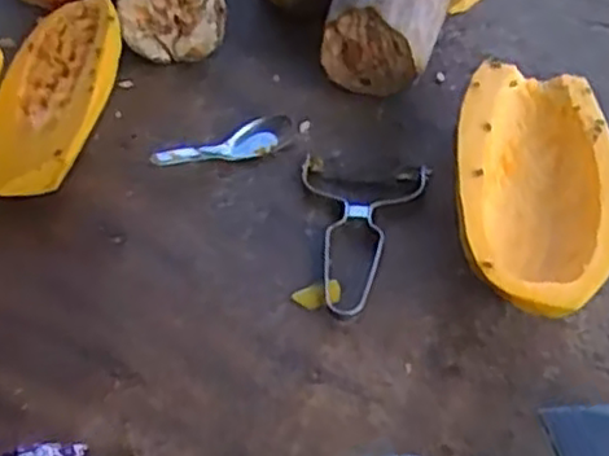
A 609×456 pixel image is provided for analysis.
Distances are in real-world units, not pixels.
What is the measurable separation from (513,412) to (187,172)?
1.031 feet

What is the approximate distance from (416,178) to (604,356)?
0.642ft

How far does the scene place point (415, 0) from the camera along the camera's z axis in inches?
27.80

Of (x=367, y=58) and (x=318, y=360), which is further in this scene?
(x=367, y=58)

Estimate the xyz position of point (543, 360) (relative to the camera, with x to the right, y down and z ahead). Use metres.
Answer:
(0.158, 0.088, 0.568)

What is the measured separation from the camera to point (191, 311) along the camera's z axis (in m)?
0.599

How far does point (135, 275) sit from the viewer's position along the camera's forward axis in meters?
0.624

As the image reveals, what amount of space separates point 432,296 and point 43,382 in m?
0.272

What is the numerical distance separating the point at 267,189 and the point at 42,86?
0.222 metres

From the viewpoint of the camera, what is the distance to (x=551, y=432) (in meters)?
0.486

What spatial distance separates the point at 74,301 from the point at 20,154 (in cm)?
13.3

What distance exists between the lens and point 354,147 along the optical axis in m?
0.701

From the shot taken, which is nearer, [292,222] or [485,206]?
[485,206]

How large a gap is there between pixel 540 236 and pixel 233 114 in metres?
0.298

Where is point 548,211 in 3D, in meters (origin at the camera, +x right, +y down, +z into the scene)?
(0.180, -0.012, 0.627)

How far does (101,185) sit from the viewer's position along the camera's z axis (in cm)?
69.2

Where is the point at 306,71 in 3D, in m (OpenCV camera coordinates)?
(0.002, -0.144, 0.779)

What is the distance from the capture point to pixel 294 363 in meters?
0.571

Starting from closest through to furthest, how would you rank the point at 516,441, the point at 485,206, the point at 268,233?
the point at 516,441
the point at 485,206
the point at 268,233

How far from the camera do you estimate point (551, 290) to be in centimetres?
53.8

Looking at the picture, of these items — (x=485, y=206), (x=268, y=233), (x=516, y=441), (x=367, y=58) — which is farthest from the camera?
(x=367, y=58)

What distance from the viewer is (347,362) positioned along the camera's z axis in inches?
22.55

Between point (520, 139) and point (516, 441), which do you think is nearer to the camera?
point (516, 441)
